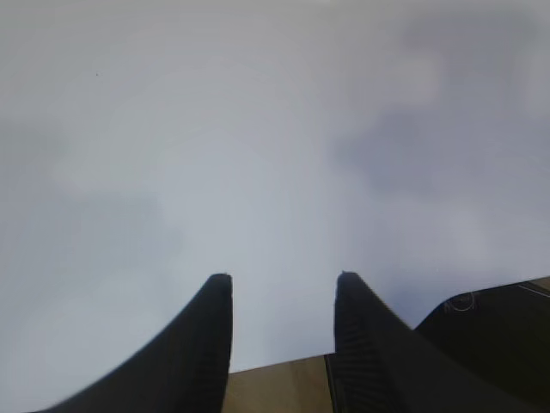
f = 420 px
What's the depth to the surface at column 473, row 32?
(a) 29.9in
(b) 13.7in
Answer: b
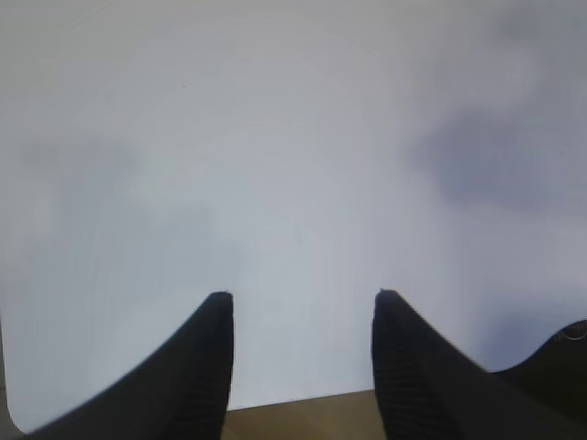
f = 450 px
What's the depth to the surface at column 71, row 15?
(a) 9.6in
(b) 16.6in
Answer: b
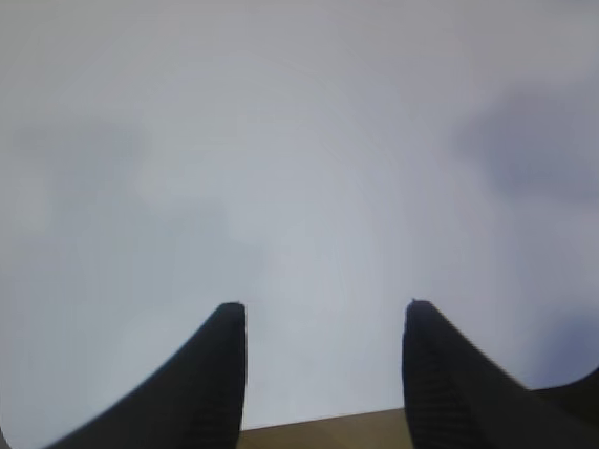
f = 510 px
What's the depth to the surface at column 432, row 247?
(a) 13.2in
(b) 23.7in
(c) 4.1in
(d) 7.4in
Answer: a
